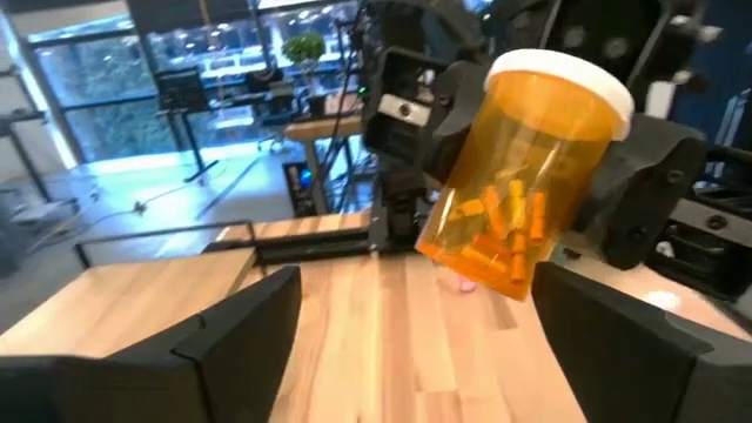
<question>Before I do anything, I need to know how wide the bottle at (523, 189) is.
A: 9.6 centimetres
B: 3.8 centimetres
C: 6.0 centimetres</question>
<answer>B: 3.8 centimetres</answer>
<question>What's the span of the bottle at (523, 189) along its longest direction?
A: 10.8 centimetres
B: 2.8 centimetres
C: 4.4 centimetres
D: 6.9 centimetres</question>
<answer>D: 6.9 centimetres</answer>
